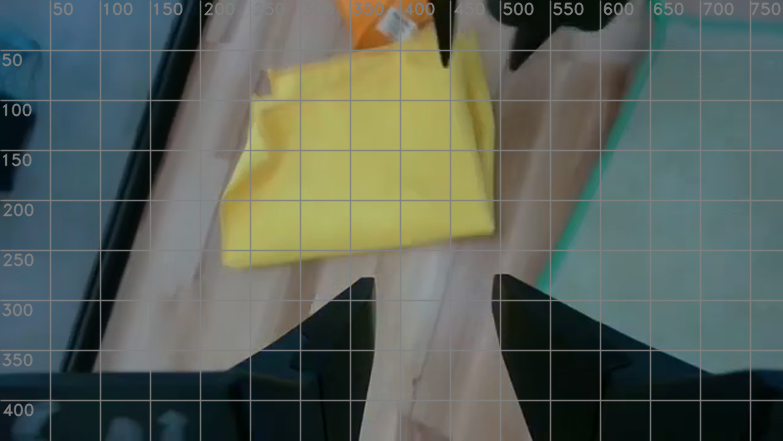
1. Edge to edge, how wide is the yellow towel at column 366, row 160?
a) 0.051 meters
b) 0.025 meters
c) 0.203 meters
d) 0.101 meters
c
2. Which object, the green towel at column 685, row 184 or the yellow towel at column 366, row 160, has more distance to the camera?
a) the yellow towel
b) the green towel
a
